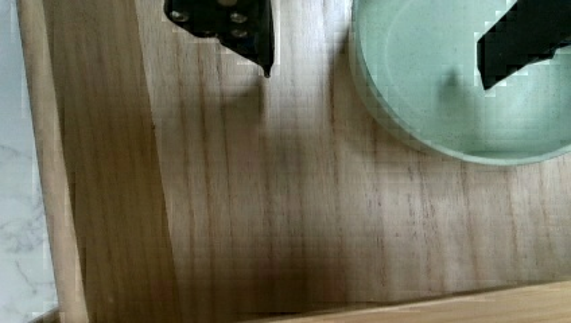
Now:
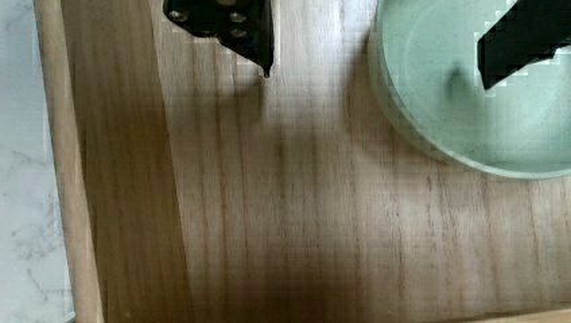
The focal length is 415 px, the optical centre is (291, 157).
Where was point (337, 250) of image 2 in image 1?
[320, 240]
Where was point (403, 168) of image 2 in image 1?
[385, 158]
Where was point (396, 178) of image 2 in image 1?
[378, 168]
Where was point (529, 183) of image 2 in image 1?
[508, 172]
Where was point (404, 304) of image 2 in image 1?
[386, 292]
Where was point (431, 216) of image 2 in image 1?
[412, 205]
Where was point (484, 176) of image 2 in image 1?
[463, 166]
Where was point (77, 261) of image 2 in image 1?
[59, 247]
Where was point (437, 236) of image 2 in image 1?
[417, 224]
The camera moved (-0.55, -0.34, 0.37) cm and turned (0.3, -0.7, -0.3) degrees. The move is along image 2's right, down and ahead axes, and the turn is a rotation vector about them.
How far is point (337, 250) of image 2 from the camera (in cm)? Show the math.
Same point in image 1: (320, 240)
Lens distortion: small
Without the rotation = (320, 240) rotated by (-0.3, 0.7, 0.3) degrees = (325, 243)
Disparity in x = 325 - 337 = -12 px
Pixels from centre = 325 - 291 = 34 px
Depth = (focal length * move right - pixels from centre * move ahead) / disparity = (415 * (-0.55) - 34 * 0.37) / (-12) = (-228.25 - 12.58) / (-12) = -240.83 / (-12) = 20.1 cm
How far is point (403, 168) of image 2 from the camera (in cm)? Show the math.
Same point in image 1: (385, 158)
Lens distortion: small
Without the rotation = (385, 158) rotated by (-0.3, 0.7, 0.3) degrees = (390, 161)
Disparity in x = 390 - 403 = -13 px
Pixels from centre = 390 - 291 = 99 px
Depth = (focal length * move right - pixels from centre * move ahead) / disparity = (415 * (-0.55) - 99 * 0.37) / (-13) = (-228.25 - 36.63) / (-13) = -264.88 / (-13) = 20.4 cm
